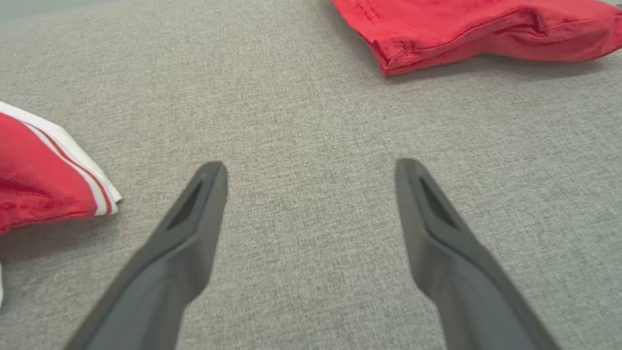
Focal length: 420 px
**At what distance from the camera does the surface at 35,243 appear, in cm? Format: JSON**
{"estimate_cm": 19.3}

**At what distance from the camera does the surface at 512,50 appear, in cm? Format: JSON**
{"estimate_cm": 24.4}

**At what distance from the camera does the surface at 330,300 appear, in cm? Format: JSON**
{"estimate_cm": 17.3}

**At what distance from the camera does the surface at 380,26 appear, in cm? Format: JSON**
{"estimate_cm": 25.1}

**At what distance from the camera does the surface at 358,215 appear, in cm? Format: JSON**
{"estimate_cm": 19.5}

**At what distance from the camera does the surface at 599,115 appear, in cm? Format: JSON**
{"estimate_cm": 22.9}

